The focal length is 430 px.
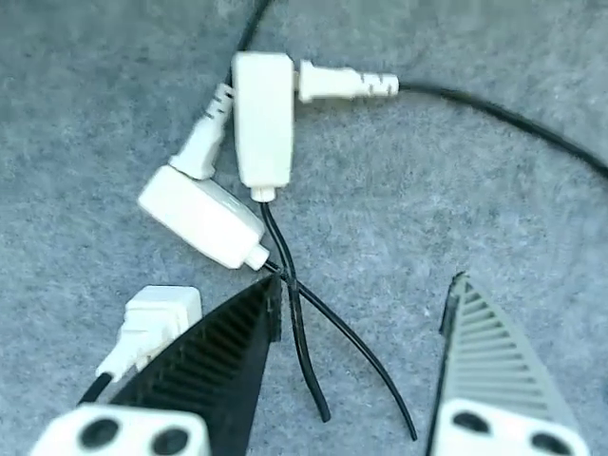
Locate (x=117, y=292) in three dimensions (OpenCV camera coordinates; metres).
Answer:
(-0.092, 0.031, 0.211)

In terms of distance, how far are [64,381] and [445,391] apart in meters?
0.220

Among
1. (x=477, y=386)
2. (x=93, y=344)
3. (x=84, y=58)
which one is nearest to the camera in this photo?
(x=477, y=386)

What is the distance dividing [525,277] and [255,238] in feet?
0.396

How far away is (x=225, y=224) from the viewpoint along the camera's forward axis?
16.7 cm

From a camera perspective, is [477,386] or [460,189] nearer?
[477,386]

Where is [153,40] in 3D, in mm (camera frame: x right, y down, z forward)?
(-62, -77, 176)

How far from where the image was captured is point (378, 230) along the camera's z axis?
19.0 cm

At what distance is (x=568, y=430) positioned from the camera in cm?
7.2

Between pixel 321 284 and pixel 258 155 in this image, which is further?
pixel 321 284

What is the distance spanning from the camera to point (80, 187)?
19.7cm

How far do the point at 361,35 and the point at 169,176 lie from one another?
0.093m

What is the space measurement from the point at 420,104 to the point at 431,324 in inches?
3.92

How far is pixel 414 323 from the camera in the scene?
202 millimetres

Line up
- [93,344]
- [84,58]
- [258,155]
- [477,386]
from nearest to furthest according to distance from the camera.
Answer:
[477,386] → [258,155] → [84,58] → [93,344]

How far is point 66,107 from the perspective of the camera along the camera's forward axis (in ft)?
0.614

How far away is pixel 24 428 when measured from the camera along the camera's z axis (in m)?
0.243

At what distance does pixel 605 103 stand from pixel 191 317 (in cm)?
19.6

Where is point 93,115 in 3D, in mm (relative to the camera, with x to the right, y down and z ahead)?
(-92, -49, 187)

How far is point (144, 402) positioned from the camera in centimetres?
8.1

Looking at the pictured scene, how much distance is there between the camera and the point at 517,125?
0.566ft

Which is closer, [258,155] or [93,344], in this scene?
[258,155]

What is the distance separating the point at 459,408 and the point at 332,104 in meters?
0.131
